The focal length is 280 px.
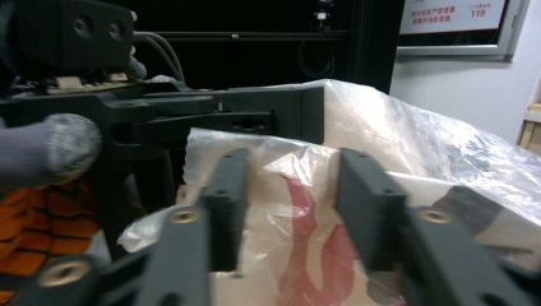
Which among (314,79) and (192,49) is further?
(314,79)

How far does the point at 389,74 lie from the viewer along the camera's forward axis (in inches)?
57.01

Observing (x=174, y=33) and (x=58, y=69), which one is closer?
(x=58, y=69)

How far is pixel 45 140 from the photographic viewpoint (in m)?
0.096

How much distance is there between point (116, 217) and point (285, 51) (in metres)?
1.452

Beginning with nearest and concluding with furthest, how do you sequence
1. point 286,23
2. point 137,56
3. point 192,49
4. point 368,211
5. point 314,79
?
point 368,211 < point 137,56 < point 192,49 < point 286,23 < point 314,79

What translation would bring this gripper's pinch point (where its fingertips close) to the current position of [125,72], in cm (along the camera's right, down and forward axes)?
(-8.8, -5.1, 4.0)

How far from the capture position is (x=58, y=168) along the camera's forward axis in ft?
0.320

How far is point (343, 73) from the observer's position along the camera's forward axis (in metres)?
1.585

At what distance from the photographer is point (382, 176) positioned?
7.9 centimetres

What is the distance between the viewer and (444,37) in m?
1.369

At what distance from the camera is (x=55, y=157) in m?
0.096

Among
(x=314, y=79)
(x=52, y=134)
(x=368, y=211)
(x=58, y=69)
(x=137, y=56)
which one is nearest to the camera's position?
(x=368, y=211)

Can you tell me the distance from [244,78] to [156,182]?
134.9cm

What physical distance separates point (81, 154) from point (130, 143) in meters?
0.017

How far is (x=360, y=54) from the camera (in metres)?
1.484

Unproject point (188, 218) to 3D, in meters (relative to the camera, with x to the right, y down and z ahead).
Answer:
(-0.020, 0.016, 0.069)

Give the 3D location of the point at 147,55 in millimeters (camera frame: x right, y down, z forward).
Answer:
(-510, -407, 1153)

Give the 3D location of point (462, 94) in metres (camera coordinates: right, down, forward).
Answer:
(0.953, -0.286, 1.358)

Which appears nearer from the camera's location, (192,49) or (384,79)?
(192,49)

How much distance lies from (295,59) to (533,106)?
1076 mm

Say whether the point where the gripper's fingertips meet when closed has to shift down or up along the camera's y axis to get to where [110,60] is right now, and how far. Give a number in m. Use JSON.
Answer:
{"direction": "up", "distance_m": 0.054}

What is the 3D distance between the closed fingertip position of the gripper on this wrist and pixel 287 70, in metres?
1.474

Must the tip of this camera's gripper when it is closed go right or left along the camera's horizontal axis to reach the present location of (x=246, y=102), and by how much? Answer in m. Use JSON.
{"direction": "left", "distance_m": 0.018}

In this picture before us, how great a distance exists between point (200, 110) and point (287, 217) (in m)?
0.052

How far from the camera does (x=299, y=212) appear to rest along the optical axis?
0.323 ft

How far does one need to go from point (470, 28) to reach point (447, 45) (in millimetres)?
114
